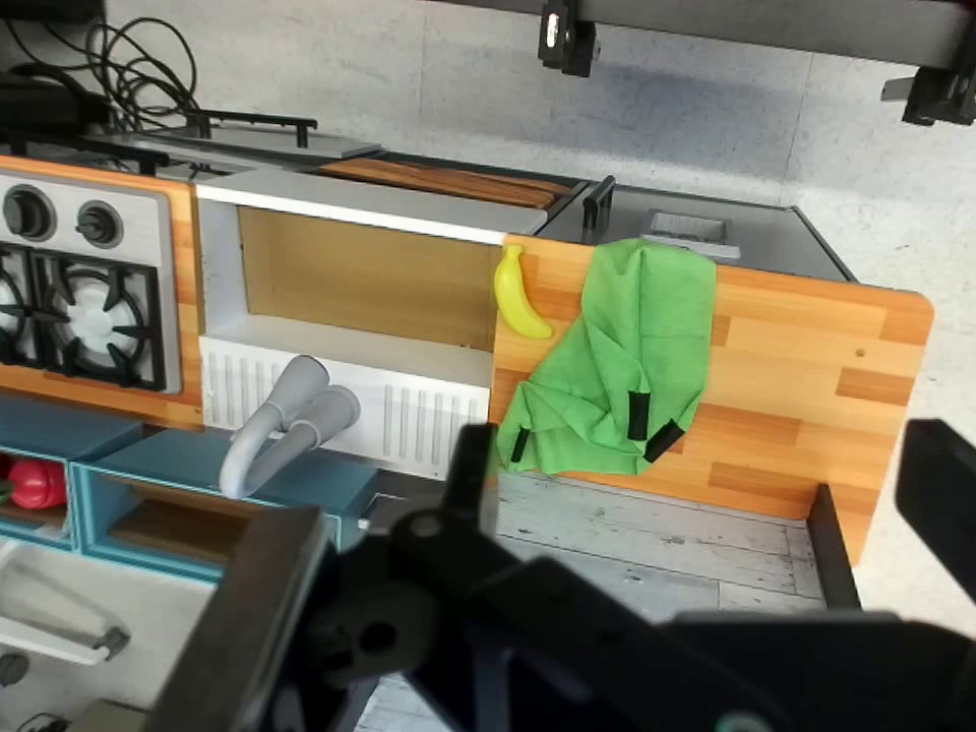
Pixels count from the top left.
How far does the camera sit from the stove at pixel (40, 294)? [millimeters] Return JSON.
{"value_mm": 852}
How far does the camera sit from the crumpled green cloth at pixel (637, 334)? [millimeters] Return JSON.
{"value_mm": 682}
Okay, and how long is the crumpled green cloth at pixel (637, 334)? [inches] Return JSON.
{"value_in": 9}
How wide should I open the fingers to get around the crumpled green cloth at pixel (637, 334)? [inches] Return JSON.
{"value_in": 6}
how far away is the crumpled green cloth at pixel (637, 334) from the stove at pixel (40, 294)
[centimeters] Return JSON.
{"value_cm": 69}
